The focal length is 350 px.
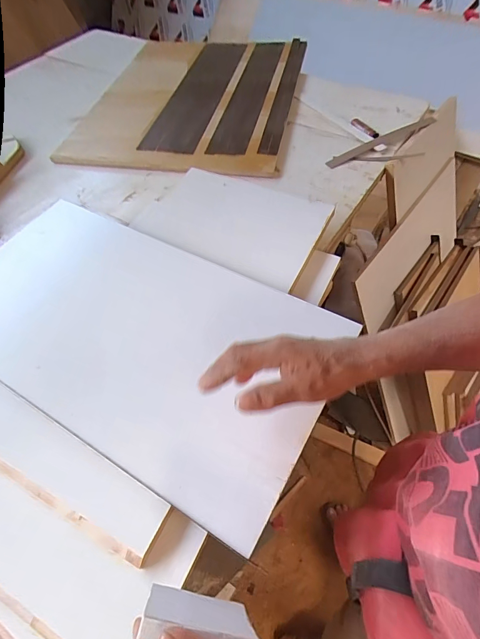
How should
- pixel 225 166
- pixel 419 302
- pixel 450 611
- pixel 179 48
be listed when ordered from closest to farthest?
1. pixel 450 611
2. pixel 225 166
3. pixel 419 302
4. pixel 179 48

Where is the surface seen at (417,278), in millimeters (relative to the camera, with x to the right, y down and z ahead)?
(433, -102, 866)

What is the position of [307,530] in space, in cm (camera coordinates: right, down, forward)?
(20.5, 64.0, 107.3)

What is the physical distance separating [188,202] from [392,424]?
0.95m

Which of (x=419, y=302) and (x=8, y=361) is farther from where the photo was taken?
(x=419, y=302)

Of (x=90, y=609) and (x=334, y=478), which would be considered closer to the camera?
(x=90, y=609)

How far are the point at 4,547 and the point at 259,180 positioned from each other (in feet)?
2.32

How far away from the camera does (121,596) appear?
353 millimetres

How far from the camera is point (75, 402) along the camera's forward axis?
425mm

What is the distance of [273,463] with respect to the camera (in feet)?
1.23

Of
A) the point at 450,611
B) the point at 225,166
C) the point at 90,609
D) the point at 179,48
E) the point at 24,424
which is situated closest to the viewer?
the point at 450,611

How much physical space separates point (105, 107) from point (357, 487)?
4.353 ft

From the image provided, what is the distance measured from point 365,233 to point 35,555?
1350 millimetres

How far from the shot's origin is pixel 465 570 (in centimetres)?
21.8

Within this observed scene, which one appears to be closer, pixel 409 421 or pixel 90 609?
pixel 90 609

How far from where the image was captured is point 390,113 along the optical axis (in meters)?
0.84

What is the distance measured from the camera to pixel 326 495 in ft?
3.69

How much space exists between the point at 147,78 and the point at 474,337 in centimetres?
108.9

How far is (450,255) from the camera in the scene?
0.92 metres

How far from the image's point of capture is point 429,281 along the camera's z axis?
2.856 ft

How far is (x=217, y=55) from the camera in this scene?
991 millimetres

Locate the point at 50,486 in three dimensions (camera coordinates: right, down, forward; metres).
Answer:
(-0.209, 0.184, 0.391)

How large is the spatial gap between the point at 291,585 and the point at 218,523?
0.88m
